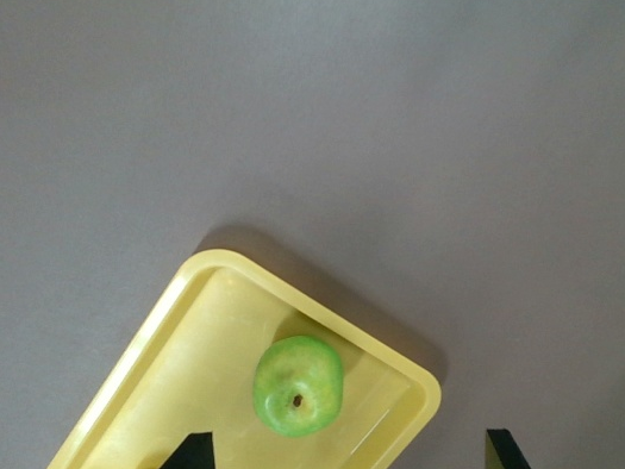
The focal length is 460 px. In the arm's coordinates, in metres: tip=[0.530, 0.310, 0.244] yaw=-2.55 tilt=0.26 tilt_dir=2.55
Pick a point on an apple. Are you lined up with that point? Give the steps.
Apple: pixel (298, 388)
Spot straight below the gripper: (336, 242)
Gap right in the picture: about -0.035 m
Gap up in the picture: about -0.099 m
Picture right, in the arm's axes = (cos(yaw), sin(yaw)) = (cos(-2.55), sin(-2.55)) = (-0.830, -0.558)
Picture up, in the arm's axes = (-sin(yaw), cos(yaw)) = (0.558, -0.830)
Move = gap right * picture right + gap up * picture up = -0.035 * (-0.830, -0.558) + (-0.099) * (0.558, -0.830) = (-0.026, 0.102) m
Target = tip + move = (0.530, 0.310) + (-0.026, 0.102) = (0.504, 0.412) m
Distance to move = sqrt((-0.026)^2 + 0.102^2) = 0.105 m
Lined up (within 0.02 m)? 0.105 >= 0.02, so no
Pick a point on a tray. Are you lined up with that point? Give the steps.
Tray: pixel (181, 377)
Spot straight below the gripper: (336, 242)
Gap right in the picture: about -0.146 m
Gap up in the picture: about -0.120 m
Picture right, in the arm's axes = (cos(yaw), sin(yaw)) = (cos(-2.55), sin(-2.55)) = (-0.830, -0.558)
Picture up, in the arm's axes = (-sin(yaw), cos(yaw)) = (0.558, -0.830)
Move = gap right * picture right + gap up * picture up = -0.146 * (-0.830, -0.558) + (-0.120) * (0.558, -0.830) = (0.054, 0.181) m
Target = tip + move = (0.530, 0.310) + (0.054, 0.181) = (0.584, 0.491) m
Distance to move = sqrt(0.054^2 + 0.181^2) = 0.189 m
Lined up (within 0.02 m)? 0.189 >= 0.02, so no
